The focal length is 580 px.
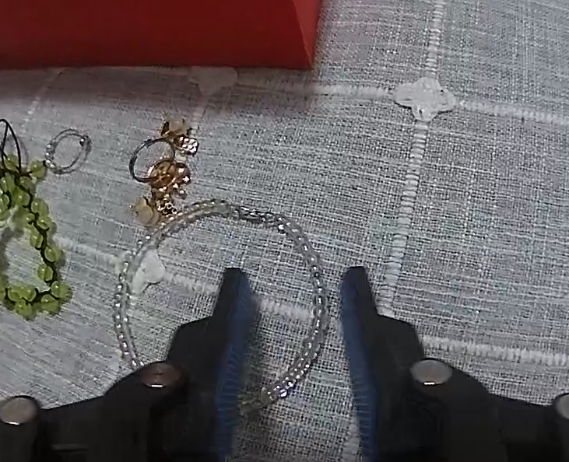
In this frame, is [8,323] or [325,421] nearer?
[325,421]

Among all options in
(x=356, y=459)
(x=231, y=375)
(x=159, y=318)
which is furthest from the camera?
(x=159, y=318)

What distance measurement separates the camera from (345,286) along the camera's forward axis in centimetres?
11.0

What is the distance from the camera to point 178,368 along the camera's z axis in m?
0.071

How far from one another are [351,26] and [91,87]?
3.80 inches

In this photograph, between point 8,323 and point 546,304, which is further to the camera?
point 8,323

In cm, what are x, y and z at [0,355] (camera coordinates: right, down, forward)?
(-9.5, 4.5, 13.9)

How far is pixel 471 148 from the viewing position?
5.06 inches

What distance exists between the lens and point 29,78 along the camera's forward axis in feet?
0.563

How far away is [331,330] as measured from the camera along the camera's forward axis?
123mm

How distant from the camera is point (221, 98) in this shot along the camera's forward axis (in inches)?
5.97

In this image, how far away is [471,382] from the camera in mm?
66

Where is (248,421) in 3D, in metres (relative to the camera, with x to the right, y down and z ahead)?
(-0.009, 0.050, 0.120)

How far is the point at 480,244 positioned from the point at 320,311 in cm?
4.6

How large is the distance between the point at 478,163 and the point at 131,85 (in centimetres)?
11.9

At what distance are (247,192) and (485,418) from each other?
97 millimetres

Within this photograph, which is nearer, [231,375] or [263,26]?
[231,375]

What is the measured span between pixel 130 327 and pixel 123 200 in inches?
1.59

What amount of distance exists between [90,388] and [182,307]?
0.130 feet

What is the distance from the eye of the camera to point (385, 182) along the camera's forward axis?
0.131 metres

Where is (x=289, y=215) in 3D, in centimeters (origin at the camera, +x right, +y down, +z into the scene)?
(0.1, -0.4, 13.5)

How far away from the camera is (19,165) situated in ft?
0.514

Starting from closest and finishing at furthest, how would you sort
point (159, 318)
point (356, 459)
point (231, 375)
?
point (231, 375) → point (356, 459) → point (159, 318)
